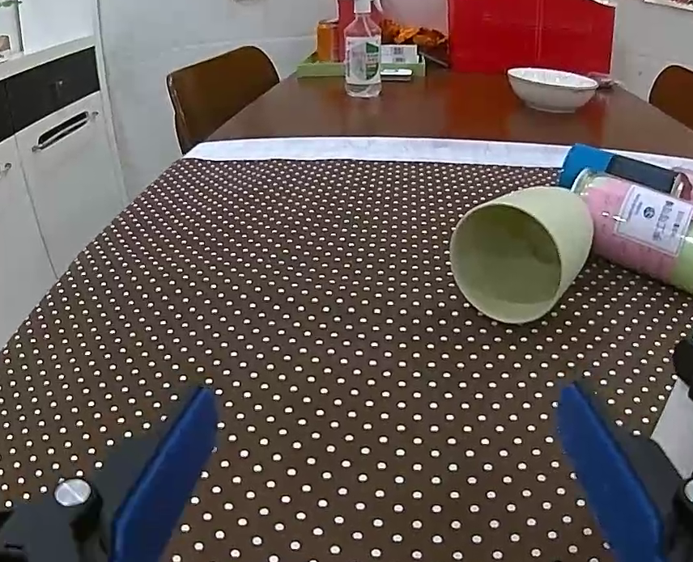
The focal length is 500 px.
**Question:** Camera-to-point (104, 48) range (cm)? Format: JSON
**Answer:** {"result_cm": 134.1}

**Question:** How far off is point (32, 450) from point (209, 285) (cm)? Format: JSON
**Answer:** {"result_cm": 18.0}

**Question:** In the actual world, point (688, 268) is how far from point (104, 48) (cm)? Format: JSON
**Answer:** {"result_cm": 164.2}

